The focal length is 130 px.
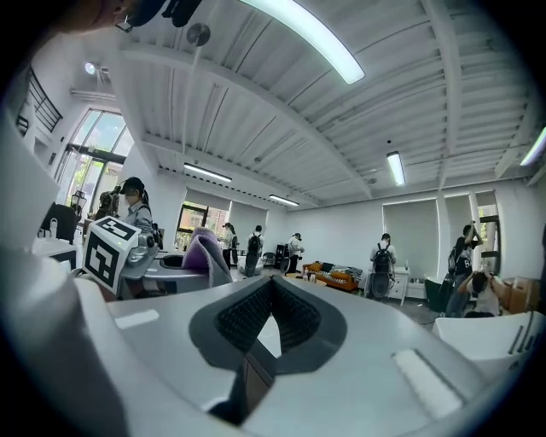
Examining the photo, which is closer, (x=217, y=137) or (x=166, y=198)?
(x=217, y=137)

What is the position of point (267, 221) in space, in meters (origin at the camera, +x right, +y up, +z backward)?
(-0.241, -0.347, -5.683)

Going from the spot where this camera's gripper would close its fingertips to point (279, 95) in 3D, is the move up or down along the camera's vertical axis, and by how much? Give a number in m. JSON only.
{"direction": "up", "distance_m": 1.501}

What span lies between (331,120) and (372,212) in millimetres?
3188

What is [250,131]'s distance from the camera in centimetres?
192.3

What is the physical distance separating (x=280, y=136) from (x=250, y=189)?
286.0 centimetres

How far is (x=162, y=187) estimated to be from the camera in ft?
11.579

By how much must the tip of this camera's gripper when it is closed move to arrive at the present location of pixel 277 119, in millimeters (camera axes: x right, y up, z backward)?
(78, 1427, -1537)

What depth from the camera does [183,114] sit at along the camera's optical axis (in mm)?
1538

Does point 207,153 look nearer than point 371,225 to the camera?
Yes

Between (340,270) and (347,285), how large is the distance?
542mm

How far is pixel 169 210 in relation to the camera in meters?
3.661

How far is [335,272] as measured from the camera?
329.2 cm

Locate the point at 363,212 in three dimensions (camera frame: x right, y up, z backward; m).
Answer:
(2.884, 0.049, -3.588)

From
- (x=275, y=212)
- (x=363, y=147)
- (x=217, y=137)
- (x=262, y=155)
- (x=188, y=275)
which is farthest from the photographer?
(x=275, y=212)

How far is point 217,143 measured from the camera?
228.5cm

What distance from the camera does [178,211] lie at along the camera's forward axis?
3.846 metres

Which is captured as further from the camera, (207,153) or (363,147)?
(207,153)

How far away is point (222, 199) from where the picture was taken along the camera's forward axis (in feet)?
15.979

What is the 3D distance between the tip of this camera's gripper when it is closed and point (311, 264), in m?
4.666

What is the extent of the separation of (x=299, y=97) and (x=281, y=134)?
0.719 m

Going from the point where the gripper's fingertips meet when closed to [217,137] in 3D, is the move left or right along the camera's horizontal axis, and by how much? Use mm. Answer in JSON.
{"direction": "left", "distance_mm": 1029}

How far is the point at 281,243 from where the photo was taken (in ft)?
19.637

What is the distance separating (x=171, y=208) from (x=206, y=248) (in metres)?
4.866

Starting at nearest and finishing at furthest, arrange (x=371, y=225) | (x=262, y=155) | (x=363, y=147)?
(x=363, y=147)
(x=262, y=155)
(x=371, y=225)

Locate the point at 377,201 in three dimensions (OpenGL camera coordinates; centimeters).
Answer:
(319.7, 36.0, -329.3)

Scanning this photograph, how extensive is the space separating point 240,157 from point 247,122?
3.394 feet
